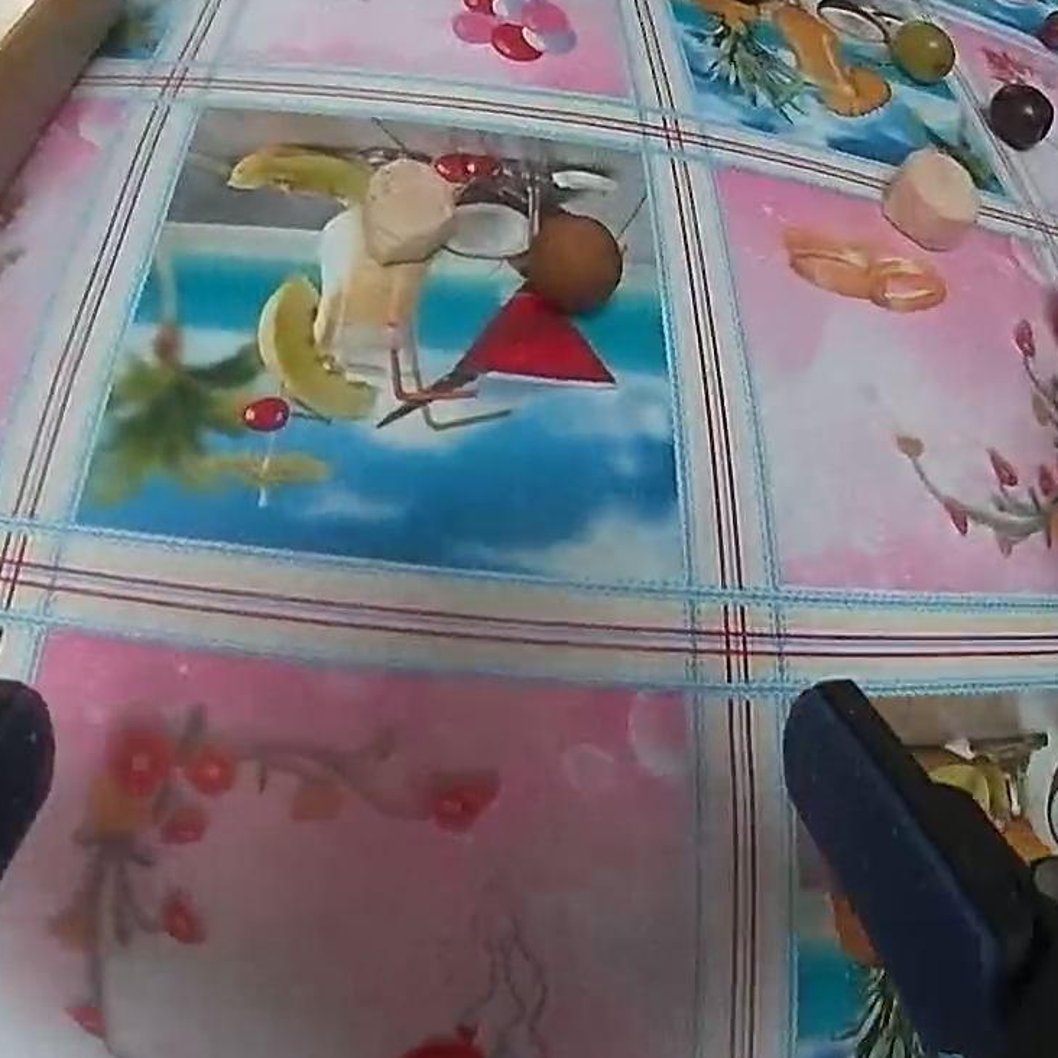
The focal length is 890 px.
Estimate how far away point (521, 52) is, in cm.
25.8
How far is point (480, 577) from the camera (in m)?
0.170
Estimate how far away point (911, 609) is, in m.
0.173
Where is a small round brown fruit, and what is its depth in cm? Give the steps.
Pixel: (570, 266)
Endpoints: (532, 240), (616, 285)
Apparent span = √((616 − 532)² + (285 − 240)²) = 95 px
True span ≈ 2.2 cm
Depth = focal length × true span / apparent span = 890 × 2.2 / 95 = 20.6 cm
